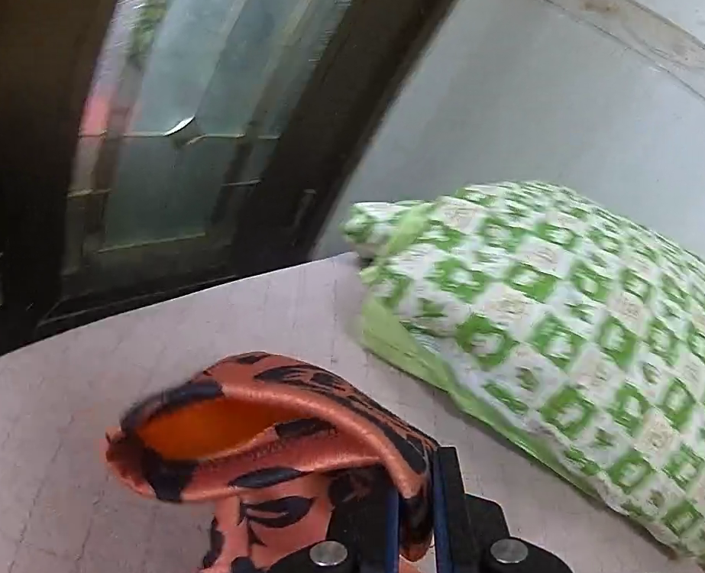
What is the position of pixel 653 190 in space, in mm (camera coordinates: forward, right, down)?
(742, 560, -197)

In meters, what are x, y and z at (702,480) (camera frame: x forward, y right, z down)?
(0.313, 0.318, 0.173)

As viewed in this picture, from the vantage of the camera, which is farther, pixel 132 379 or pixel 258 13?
pixel 258 13

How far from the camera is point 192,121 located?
59.6 cm

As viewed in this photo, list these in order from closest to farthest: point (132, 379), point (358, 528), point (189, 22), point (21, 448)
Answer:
point (358, 528), point (21, 448), point (132, 379), point (189, 22)

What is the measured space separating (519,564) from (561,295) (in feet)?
1.076

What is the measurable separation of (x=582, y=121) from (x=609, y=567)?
743 mm

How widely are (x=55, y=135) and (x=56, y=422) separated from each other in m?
0.370

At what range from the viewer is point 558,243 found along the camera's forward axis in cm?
39.6

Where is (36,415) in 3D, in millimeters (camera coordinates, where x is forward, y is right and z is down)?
(221, -188, 69)

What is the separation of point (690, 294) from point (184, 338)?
478 mm

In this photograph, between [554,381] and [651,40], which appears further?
[651,40]

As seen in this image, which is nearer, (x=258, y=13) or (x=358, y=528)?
(x=358, y=528)

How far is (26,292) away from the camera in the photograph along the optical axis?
0.523m

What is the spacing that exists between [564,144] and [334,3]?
0.486 m

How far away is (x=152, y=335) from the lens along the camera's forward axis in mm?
314

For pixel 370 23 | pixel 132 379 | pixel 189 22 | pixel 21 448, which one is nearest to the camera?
pixel 21 448

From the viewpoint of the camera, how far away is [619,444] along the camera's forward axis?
0.332m

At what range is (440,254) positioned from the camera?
0.375 metres

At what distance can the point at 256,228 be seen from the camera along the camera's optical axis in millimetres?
840

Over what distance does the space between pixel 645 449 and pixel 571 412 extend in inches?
3.33

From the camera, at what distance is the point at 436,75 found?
819mm

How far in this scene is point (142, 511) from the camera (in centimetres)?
21.0
